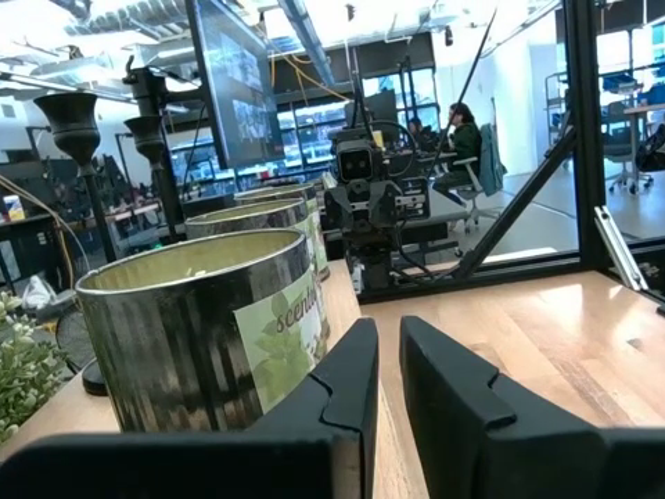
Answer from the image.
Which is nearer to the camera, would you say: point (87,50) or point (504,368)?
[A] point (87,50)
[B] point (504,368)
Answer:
[B]
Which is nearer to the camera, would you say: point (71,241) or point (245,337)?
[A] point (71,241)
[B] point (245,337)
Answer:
[B]
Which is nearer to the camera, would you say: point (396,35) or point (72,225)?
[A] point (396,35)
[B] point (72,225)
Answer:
[B]
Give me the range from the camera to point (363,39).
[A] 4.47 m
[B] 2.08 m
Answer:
[A]
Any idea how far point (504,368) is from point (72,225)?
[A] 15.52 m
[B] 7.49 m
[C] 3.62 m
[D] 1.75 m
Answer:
[C]
